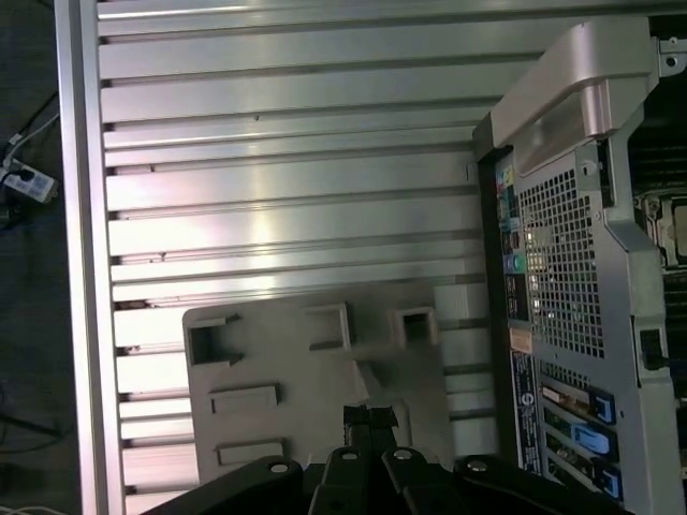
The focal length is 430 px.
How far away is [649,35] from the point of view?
21.4cm

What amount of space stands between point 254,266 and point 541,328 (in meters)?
0.234

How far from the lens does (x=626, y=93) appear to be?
0.214m

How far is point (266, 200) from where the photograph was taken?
1.231 feet

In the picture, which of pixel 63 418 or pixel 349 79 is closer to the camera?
pixel 349 79

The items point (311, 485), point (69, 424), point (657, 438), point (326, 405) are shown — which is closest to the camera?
point (311, 485)

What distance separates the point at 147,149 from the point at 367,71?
0.683 ft

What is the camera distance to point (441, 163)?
37.9 cm

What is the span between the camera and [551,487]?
0.328 feet

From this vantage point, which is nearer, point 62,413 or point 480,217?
point 480,217

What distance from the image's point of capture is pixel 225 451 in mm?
349

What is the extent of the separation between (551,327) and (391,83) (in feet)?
0.808

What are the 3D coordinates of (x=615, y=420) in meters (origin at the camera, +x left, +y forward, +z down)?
(-0.147, 0.225, 0.084)

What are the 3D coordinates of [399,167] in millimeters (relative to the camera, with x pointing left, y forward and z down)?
(-52, 379, -85)

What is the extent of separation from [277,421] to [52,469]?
1.181m

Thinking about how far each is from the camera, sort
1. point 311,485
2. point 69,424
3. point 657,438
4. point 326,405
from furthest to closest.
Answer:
point 69,424 > point 326,405 > point 657,438 > point 311,485

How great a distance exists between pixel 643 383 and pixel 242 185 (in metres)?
0.317

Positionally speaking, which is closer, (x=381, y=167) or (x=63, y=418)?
(x=381, y=167)

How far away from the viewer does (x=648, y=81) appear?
0.215 m

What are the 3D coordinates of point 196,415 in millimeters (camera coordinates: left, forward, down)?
(122, 357, 128)

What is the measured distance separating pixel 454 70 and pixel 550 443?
0.329 meters

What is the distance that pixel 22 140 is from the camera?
119.5 cm

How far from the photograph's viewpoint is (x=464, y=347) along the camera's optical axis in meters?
0.373
